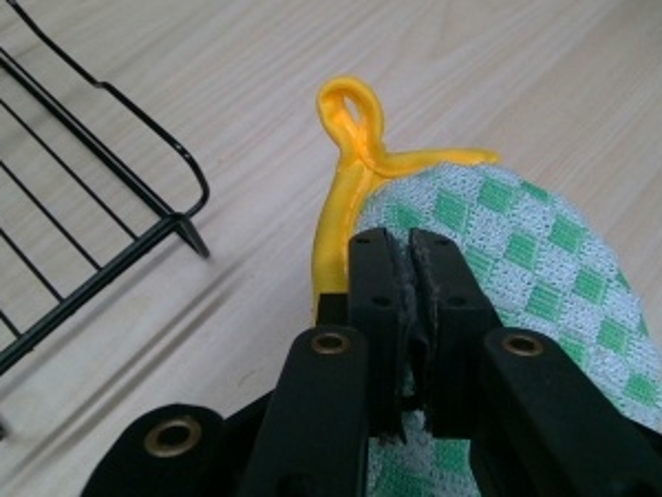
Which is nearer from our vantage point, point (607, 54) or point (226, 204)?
point (226, 204)

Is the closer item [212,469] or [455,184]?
[212,469]

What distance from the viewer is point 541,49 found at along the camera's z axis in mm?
275

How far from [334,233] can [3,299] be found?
175 mm

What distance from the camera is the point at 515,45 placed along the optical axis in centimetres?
27.6

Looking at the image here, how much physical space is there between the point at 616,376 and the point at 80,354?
0.205 meters

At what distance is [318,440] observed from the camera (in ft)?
0.180

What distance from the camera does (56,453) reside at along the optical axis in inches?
7.73

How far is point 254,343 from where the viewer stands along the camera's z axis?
21.1cm

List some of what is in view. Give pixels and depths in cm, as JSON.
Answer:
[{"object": "checked cloth", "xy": [539, 270], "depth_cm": 13.4}]

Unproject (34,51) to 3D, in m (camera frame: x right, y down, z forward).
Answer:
(-0.174, -0.115, 0.288)

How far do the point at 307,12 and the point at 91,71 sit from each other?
0.131m

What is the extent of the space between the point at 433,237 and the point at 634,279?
6.04 inches

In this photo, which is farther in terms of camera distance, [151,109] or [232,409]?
[151,109]

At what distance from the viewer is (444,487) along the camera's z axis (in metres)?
0.091

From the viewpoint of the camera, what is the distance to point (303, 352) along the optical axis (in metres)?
0.071

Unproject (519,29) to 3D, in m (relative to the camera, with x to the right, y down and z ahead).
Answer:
(0.114, -0.132, 0.282)

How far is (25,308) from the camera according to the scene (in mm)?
223
